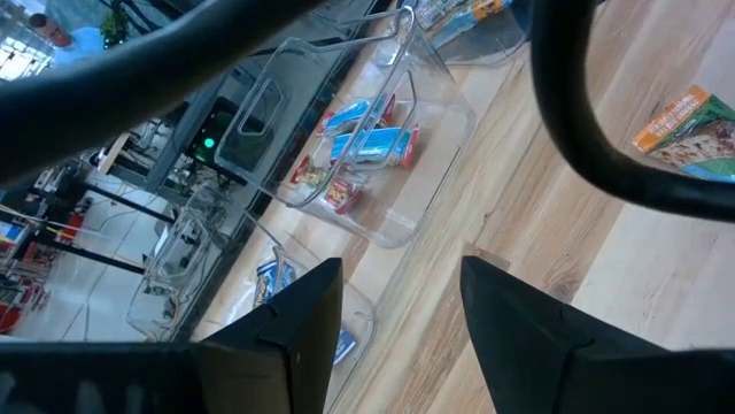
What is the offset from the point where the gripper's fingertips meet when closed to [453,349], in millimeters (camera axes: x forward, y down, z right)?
(138, 73, 45)

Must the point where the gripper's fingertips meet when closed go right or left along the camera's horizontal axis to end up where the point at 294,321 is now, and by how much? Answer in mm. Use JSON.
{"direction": "left", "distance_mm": 24}

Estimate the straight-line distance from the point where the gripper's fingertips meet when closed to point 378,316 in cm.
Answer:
20.4

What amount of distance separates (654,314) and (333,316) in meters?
0.179

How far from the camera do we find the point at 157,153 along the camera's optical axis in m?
2.864

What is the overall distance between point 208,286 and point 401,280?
32.4cm

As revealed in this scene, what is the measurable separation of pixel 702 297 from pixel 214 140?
2.951m

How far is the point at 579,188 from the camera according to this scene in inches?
9.33

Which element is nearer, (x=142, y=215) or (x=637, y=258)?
(x=637, y=258)

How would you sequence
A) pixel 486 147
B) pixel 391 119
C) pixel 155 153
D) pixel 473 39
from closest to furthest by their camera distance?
pixel 486 147, pixel 473 39, pixel 391 119, pixel 155 153

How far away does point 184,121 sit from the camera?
2.656 metres

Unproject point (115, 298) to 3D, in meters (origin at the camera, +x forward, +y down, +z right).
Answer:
(3.322, 0.788, -2.297)

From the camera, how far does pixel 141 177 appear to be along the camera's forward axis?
279.0 centimetres

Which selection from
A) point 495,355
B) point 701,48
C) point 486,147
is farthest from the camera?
point 486,147

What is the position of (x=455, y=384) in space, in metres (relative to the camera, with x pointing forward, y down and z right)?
(0.236, 0.111, 0.054)

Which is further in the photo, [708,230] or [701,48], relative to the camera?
[701,48]

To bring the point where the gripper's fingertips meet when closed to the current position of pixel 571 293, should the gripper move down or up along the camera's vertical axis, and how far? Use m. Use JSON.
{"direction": "down", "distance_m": 0.029}

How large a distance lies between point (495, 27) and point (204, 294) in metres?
0.478

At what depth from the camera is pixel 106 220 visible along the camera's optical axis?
3047 millimetres

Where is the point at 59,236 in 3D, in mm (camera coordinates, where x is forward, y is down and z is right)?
(2690, 185, -2275)

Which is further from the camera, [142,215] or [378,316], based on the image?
[142,215]

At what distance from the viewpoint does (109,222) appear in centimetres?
306.6

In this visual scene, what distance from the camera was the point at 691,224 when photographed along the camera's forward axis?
0.189 meters

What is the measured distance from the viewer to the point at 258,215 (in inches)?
20.60

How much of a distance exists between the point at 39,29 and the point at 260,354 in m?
4.962

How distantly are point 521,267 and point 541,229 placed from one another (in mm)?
28

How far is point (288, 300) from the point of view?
7.6 cm
